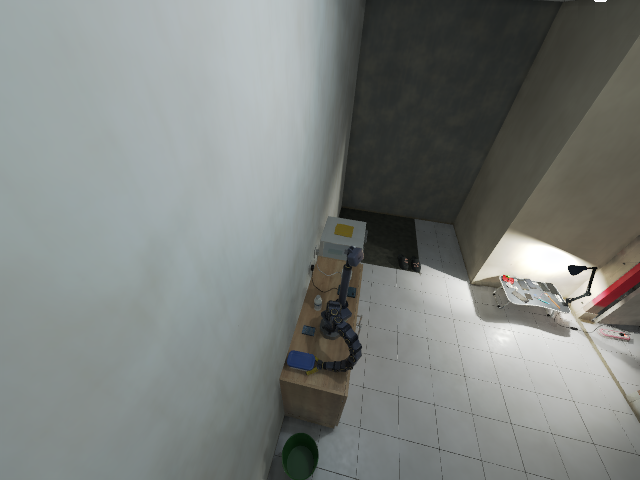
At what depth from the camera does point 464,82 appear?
287.6cm

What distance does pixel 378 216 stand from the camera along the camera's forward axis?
13.597 feet

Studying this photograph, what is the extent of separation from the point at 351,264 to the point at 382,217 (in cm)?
289.1

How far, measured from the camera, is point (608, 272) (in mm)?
2596

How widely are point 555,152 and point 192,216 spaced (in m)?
2.804

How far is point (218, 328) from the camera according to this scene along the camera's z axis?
65.5 cm

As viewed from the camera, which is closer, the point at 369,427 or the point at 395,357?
the point at 369,427

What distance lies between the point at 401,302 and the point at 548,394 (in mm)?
1422

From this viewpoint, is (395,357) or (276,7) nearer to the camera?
(276,7)

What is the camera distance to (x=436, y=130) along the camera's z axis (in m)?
3.247

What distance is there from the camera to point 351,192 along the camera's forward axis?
13.370ft

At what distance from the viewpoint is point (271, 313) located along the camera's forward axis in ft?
3.708

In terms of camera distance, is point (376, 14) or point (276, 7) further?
point (376, 14)

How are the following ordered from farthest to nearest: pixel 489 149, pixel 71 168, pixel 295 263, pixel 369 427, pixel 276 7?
pixel 489 149
pixel 369 427
pixel 295 263
pixel 276 7
pixel 71 168

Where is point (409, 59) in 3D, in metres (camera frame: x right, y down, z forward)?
(0.998, -2.012, 2.848)

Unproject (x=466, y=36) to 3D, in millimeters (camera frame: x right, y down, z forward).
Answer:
(1509, -2096, 2630)

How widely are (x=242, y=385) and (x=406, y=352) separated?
199.7 cm

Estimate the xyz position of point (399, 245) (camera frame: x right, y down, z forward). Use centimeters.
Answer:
(113.2, 7.8, 363.6)

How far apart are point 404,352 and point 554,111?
2519mm

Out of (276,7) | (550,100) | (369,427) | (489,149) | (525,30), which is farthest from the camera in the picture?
(489,149)

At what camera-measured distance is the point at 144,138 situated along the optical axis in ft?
1.134

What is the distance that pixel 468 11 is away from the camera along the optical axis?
8.243ft

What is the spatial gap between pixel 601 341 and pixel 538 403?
119.8 cm
